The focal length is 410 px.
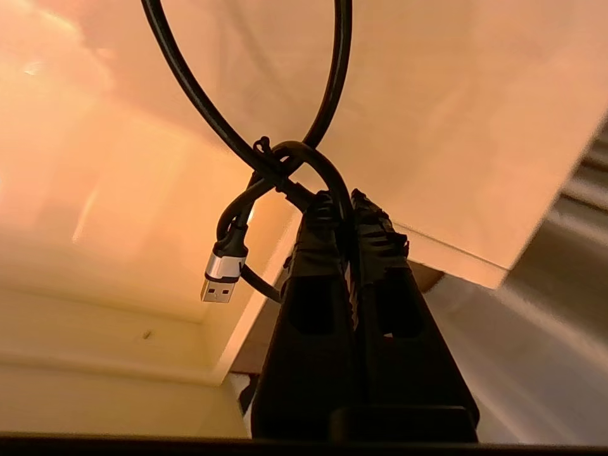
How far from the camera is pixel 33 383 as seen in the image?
0.874ft

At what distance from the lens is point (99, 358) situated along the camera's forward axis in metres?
0.297

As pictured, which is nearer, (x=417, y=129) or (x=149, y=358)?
(x=417, y=129)

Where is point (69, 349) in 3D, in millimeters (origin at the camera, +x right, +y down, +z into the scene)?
(-169, 88, 292)

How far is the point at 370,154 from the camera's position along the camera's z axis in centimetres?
21.4

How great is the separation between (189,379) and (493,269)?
249mm

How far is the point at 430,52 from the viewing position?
210 millimetres

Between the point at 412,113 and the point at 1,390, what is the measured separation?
29.8 centimetres

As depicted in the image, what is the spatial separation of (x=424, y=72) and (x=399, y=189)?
2.46 inches

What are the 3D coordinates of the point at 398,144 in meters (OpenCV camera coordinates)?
(0.050, -0.045, 0.216)

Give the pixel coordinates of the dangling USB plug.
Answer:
(221,278)

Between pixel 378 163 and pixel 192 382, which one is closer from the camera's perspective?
pixel 378 163

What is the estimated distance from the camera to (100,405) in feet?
0.905

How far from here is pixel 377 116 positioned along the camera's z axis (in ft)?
0.678

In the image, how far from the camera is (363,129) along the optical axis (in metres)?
0.207

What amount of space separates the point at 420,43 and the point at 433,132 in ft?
0.150

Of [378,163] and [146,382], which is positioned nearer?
[378,163]

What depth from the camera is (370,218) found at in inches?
4.44
